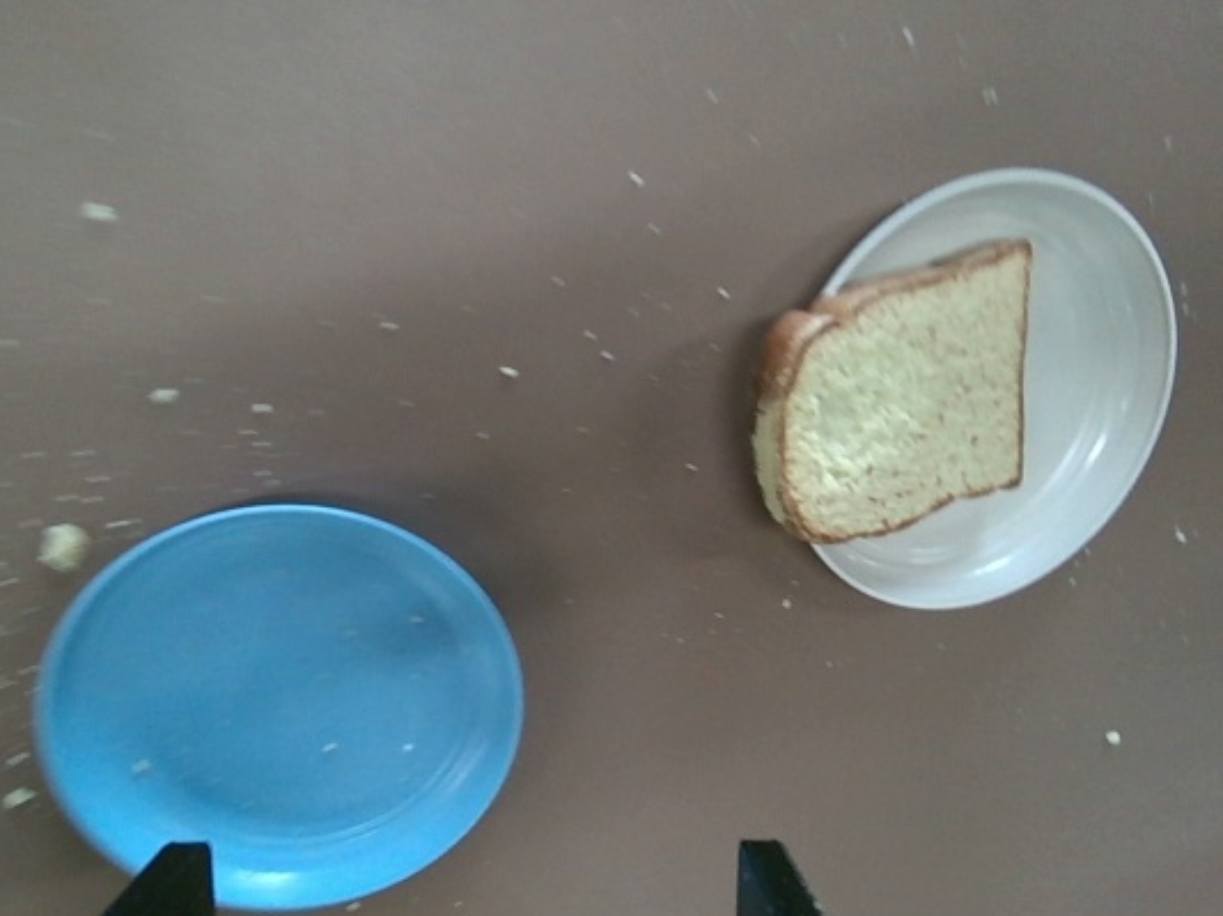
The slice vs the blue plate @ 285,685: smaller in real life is the slice.
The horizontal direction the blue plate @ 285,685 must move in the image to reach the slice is right.
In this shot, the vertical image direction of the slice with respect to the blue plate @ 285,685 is up.
